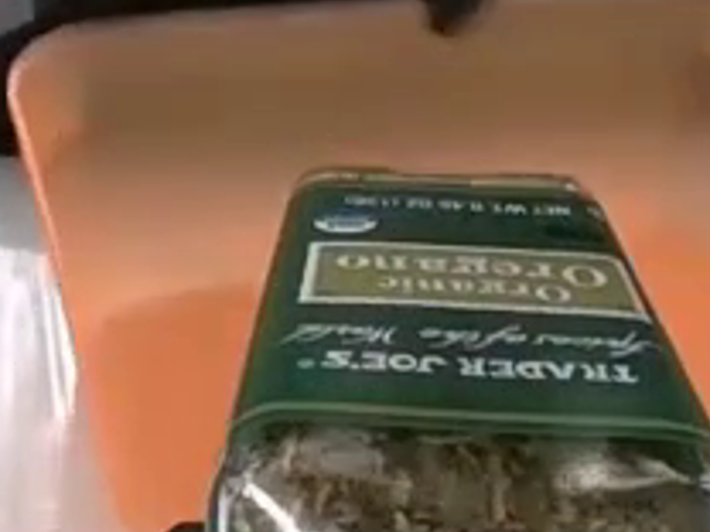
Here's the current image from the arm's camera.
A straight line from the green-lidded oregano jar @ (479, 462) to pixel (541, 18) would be 20 cm long.
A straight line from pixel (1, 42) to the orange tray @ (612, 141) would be 16 cm long.
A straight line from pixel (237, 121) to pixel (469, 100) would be 6 cm long.
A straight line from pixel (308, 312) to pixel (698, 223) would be 20 cm long.
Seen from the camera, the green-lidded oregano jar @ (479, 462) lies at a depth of 8 cm.
